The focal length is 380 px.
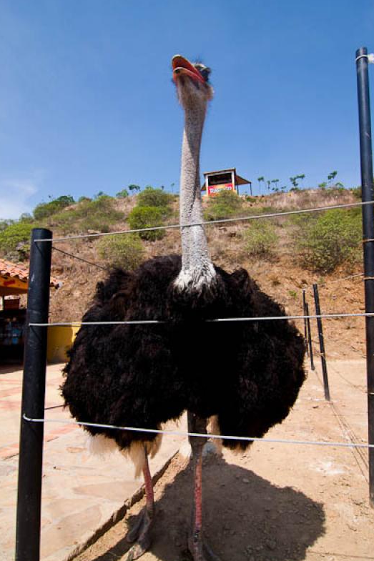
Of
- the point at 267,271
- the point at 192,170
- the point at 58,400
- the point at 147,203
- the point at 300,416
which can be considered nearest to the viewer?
the point at 192,170

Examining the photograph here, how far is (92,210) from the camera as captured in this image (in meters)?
30.5

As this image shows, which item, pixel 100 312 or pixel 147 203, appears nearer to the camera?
pixel 100 312

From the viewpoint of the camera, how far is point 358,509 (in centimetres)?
283

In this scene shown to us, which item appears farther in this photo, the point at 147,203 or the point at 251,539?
the point at 147,203

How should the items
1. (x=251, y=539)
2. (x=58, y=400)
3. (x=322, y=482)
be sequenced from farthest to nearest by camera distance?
1. (x=58, y=400)
2. (x=322, y=482)
3. (x=251, y=539)

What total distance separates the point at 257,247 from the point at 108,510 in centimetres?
1327

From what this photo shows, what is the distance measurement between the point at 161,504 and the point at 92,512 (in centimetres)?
57

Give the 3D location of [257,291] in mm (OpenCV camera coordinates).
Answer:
(430, 65, 2327)

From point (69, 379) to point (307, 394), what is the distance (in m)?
5.17

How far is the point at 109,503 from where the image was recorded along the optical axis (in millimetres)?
2813

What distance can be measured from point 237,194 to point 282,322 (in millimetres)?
31344

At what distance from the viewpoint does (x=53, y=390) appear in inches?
284

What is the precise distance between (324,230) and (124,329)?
13.9m

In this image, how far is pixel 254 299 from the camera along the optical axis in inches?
78.3

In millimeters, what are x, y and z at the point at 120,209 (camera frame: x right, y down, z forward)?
(-5805, -6248, 33412)

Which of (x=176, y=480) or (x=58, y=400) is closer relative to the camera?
(x=176, y=480)

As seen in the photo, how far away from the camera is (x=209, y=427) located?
375cm

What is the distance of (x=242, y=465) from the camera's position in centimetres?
365

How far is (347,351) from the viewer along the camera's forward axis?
1133 cm

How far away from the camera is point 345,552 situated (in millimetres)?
2326

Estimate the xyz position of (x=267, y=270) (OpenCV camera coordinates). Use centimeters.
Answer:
(306, -39, 1464)

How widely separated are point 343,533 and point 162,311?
204cm
